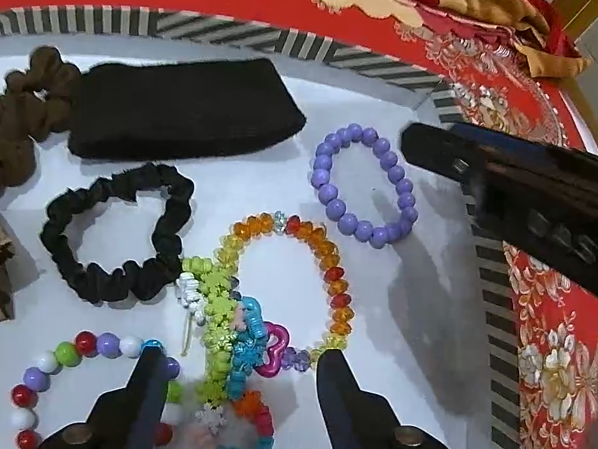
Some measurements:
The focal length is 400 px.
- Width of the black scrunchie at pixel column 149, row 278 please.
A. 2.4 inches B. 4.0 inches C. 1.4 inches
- A
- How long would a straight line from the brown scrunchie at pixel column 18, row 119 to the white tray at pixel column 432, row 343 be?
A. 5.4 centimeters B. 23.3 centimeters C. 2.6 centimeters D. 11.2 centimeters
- B
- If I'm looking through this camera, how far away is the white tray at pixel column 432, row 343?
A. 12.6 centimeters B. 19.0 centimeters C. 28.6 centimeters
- B
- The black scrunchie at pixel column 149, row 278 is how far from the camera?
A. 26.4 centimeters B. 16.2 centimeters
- B
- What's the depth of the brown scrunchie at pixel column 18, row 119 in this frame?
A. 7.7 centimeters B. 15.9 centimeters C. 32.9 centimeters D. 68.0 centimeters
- B
